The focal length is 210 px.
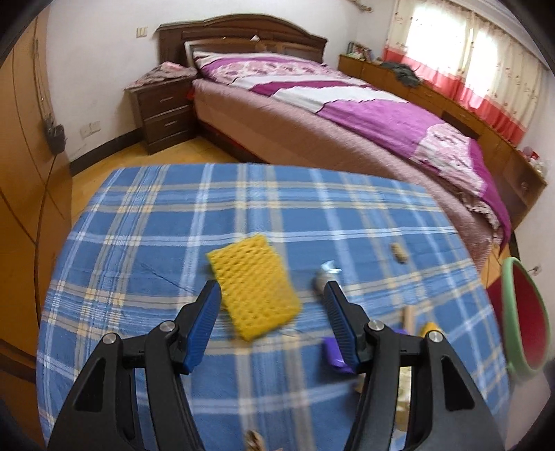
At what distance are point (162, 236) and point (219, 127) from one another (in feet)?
3.96

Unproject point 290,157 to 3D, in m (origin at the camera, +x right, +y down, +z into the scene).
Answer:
(0.066, -0.317, 0.902)

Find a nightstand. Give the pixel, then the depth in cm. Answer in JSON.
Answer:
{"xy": [162, 107], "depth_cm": 113.5}

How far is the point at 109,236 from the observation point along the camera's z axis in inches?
7.38

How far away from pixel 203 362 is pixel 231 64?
5.652 feet

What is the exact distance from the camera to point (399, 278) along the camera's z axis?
19.9 centimetres

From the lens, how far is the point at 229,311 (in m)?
0.15

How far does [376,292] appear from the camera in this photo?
185mm

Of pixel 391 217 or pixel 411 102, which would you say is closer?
pixel 391 217

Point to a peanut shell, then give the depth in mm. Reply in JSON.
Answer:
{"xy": [398, 251], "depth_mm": 218}

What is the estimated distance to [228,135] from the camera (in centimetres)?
116.5

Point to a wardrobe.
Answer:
[20, 173]

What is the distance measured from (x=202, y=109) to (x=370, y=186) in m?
1.35

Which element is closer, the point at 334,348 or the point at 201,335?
the point at 201,335

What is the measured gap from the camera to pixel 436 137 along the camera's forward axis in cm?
80.7

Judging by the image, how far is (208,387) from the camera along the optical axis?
117 mm

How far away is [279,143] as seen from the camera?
0.91 meters

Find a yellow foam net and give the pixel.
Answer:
[255, 283]

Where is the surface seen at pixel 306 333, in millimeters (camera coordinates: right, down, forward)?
(25, 83, 155)

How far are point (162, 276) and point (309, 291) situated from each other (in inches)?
5.27

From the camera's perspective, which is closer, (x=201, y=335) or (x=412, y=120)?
(x=201, y=335)

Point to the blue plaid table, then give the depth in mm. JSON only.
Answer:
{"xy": [156, 215], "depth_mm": 216}

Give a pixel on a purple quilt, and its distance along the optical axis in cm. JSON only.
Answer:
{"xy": [364, 115], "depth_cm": 72.4}
